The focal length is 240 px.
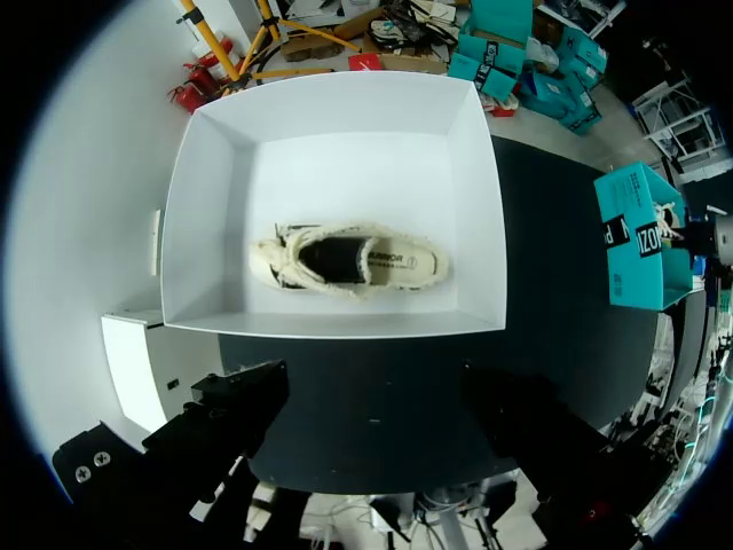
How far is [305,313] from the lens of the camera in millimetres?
343

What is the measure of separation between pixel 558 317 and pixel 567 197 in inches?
9.39

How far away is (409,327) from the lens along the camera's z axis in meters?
0.248

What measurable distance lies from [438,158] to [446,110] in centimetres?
8.5

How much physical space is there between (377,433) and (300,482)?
21.9cm

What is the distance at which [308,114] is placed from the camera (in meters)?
0.284

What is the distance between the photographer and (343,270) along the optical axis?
0.920 feet

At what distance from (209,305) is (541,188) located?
59.6 cm

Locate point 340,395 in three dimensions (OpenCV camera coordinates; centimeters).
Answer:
(-5.1, 17.8, 34.5)

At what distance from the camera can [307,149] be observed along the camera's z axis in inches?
13.39

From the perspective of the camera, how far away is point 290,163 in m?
0.340

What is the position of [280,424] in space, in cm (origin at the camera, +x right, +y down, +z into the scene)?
(-16.3, 24.9, 34.7)

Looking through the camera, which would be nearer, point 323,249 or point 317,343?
point 323,249

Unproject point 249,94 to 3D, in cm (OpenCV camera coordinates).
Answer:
(-16.4, -24.7, 21.5)

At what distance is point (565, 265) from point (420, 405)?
0.360 metres

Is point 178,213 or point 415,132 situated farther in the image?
point 415,132

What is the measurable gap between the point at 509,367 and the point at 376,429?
24.5 cm

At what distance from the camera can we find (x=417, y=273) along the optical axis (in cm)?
31.6

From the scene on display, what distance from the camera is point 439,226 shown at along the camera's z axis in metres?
0.342

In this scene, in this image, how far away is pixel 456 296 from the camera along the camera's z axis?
0.342 meters

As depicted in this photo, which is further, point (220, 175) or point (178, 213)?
point (220, 175)

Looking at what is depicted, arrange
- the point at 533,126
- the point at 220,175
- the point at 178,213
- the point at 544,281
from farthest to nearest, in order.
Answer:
the point at 533,126 > the point at 544,281 > the point at 220,175 > the point at 178,213

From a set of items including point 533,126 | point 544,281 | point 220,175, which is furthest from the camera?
point 533,126
